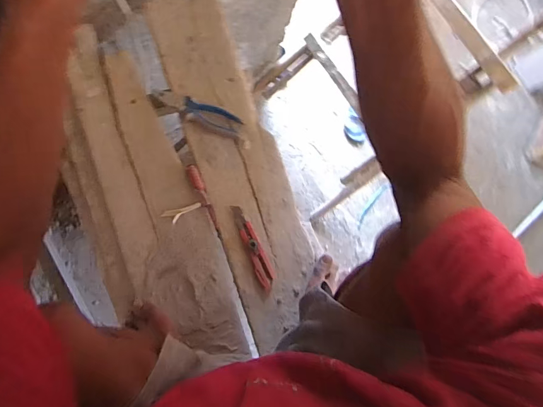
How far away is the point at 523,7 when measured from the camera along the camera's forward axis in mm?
2301

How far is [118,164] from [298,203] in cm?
135.1

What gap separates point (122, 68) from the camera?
73.1 cm

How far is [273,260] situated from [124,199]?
1.041ft

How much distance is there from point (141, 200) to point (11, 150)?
47.7 cm

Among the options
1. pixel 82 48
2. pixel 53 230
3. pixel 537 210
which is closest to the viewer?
pixel 82 48

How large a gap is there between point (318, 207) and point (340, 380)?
166.2 cm

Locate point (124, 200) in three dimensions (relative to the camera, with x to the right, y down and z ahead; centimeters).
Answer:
(-28.5, -0.6, 70.6)

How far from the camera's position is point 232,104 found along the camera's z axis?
78.3 centimetres

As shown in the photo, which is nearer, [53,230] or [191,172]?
[191,172]

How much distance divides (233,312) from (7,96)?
587mm

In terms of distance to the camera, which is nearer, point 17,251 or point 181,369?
point 17,251

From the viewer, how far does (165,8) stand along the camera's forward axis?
0.770 metres

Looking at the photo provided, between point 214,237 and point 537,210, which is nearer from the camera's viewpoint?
point 214,237

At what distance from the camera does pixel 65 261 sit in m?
1.775

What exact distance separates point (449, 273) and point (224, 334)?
524 mm

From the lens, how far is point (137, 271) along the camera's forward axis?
2.284 ft

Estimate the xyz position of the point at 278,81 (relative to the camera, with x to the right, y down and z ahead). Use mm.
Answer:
(32, -610, 1864)

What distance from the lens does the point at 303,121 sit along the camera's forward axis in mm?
1982

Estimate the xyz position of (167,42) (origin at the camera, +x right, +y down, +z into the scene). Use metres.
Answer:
(-0.211, -0.325, 0.741)

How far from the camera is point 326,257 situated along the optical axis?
0.751m

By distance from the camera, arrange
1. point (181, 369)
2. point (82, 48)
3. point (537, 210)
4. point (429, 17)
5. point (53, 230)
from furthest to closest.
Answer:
1. point (537, 210)
2. point (53, 230)
3. point (429, 17)
4. point (82, 48)
5. point (181, 369)

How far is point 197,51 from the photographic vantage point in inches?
30.33
